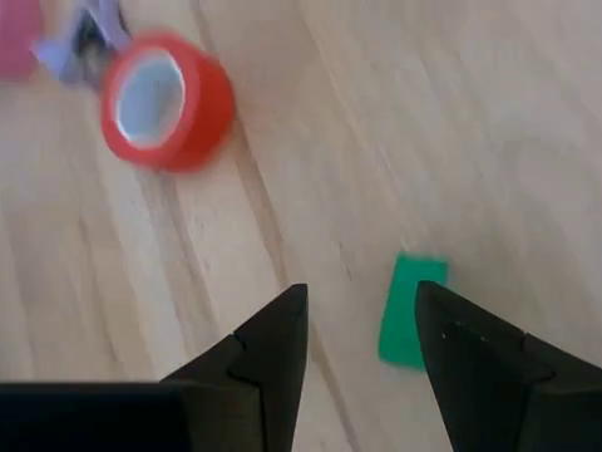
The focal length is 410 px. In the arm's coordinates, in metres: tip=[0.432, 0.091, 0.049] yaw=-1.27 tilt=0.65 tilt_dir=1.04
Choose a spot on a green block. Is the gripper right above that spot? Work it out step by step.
Green block: at (418, 269)
Spot straight below the gripper: (395, 292)
Gap right in the image ≈ 0.008 m
Gap up in the image ≈ 0.008 m
Image right, in the arm's axes = (cos(yaw), sin(yaw)) = (cos(-1.27), sin(-1.27)) = (0.296, -0.955)
Image up, in the arm's axes = (-sin(yaw), cos(yaw)) = (0.955, 0.296)
Move = gap right × image right + gap up × image up = 0.008 × (0.296, -0.955) + 0.008 × (0.955, 0.296) = (0.010, -0.005) m
New position = tip + move = (0.432, 0.091) + (0.010, -0.005) = (0.442, 0.086) m
Distance to move = √(0.010² + (-0.005)²) = 0.011 m
Lined up (within 0.02 m)? 0.011 < 0.02, so yes
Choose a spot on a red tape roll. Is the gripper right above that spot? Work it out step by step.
Red tape roll: at (167, 96)
Spot straight below the gripper: (395, 292)
Gap right in the image ≈ -0.105 m
Gap up in the image ≈ 0.087 m
Image right, in the arm's axes = (cos(yaw), sin(yaw)) = (cos(-1.27), sin(-1.27)) = (0.296, -0.955)
Image up, in the arm's axes = (-sin(yaw), cos(yaw)) = (0.955, 0.296)
Move = gap right × image right + gap up × image up = -0.105 × (0.296, -0.955) + 0.087 × (0.955, 0.296) = (0.052, 0.126) m
New position = tip + move = (0.432, 0.091) + (0.052, 0.126) = (0.484, 0.217) m
Distance to move = √(0.052² + 0.126²) = 0.136 m
Lined up (within 0.02 m)? 0.136 ≥ 0.02, so no
